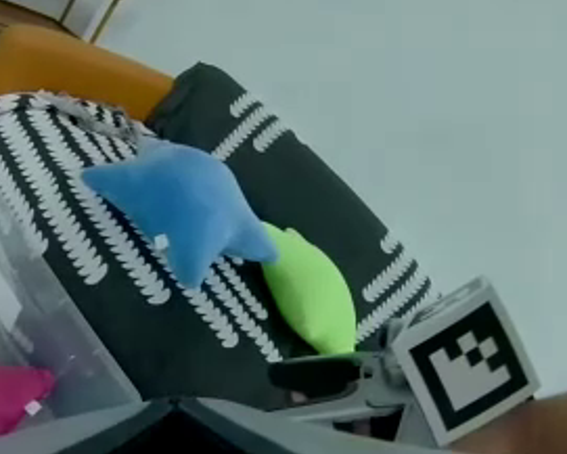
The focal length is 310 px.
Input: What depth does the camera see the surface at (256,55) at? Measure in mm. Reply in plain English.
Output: The depth is 979 mm.
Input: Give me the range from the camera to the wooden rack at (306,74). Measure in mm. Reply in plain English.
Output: I can't see the wooden rack here.
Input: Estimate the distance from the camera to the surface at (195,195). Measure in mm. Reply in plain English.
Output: It's roughly 478 mm from the lens.
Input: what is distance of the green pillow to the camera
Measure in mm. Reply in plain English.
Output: Close to 643 mm.
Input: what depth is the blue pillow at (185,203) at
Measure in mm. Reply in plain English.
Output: I'd estimate 468 mm.
